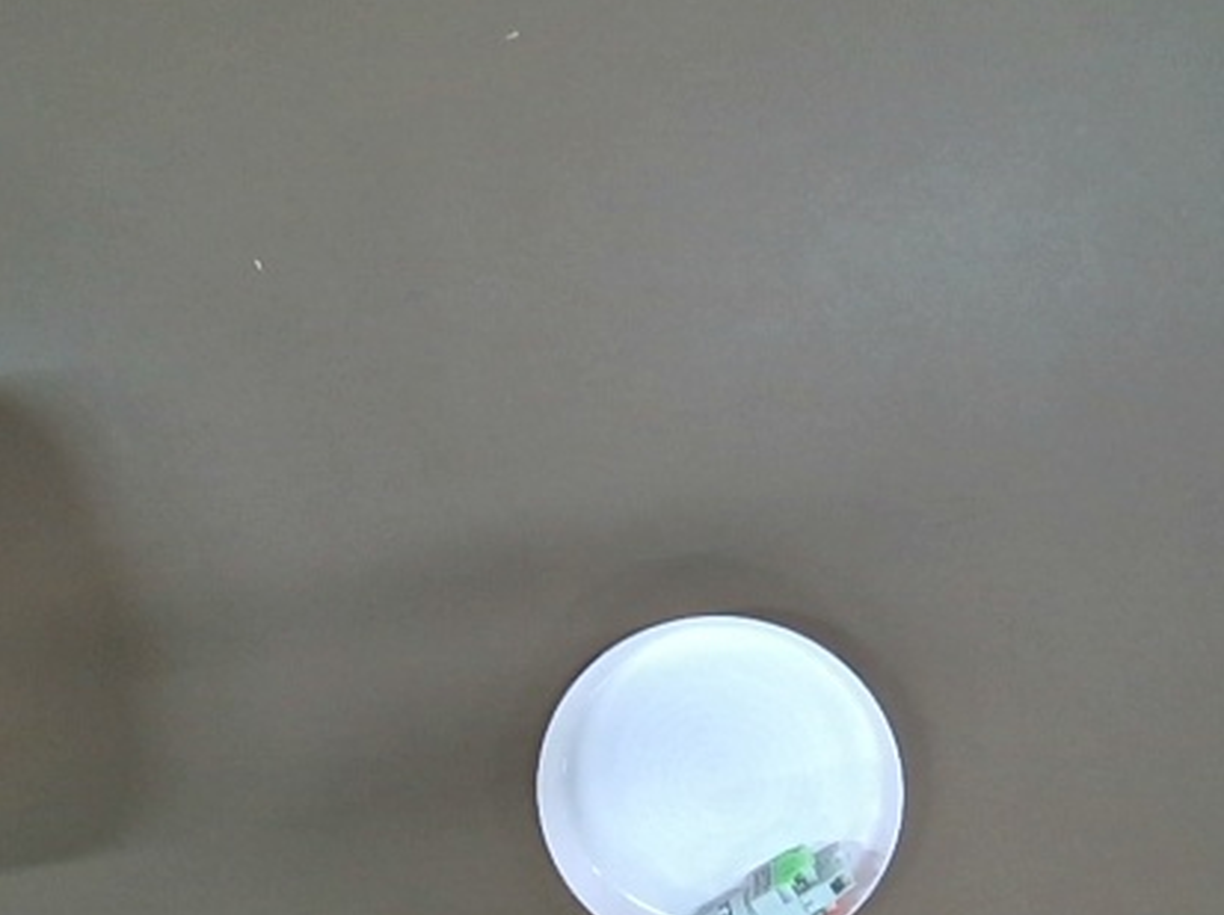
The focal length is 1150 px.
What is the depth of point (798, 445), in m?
0.56
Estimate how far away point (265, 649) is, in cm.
59.4
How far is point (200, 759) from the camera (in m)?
0.60
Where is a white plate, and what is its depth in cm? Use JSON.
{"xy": [653, 753], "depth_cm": 58.9}
